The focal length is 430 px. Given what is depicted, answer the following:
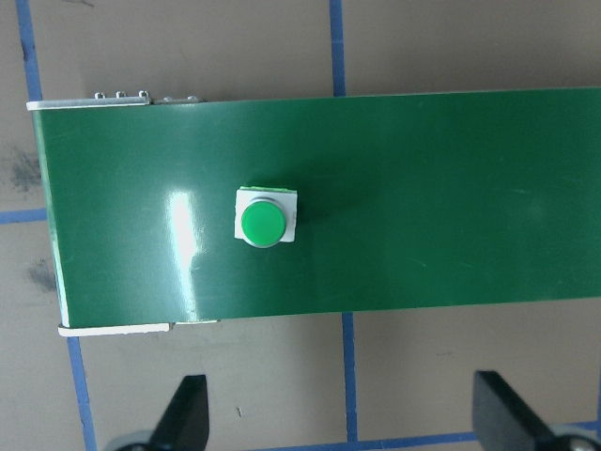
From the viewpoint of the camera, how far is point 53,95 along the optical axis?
13.59 inches

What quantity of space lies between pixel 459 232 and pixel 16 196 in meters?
0.35

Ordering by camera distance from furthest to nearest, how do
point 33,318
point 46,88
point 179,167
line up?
1. point 33,318
2. point 46,88
3. point 179,167

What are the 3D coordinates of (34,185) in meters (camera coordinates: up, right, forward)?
(0.031, -0.223, 0.356)

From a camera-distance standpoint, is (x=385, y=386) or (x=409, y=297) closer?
(x=409, y=297)

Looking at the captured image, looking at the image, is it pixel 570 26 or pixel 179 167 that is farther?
pixel 570 26

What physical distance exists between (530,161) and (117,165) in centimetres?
28.0

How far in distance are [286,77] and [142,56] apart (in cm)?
11.5

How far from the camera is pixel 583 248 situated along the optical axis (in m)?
0.31

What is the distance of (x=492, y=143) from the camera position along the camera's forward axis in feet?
0.97

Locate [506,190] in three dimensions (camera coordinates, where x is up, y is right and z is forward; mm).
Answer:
(23, 140, 302)

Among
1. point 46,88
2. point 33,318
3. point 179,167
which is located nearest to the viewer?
point 179,167

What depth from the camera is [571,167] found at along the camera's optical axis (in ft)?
0.99

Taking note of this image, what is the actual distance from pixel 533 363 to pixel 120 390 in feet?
1.24

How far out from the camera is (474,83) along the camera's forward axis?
35.6 centimetres

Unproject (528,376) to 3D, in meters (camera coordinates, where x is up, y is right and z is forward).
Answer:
(-0.142, 0.206, 0.402)

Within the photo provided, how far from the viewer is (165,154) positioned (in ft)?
0.95

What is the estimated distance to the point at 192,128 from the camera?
0.944 ft

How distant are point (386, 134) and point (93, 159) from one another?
7.72 inches

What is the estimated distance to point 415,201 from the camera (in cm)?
30.1

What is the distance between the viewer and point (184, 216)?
297 mm

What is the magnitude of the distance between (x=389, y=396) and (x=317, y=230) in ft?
0.64

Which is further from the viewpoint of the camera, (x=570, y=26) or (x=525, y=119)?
(x=570, y=26)
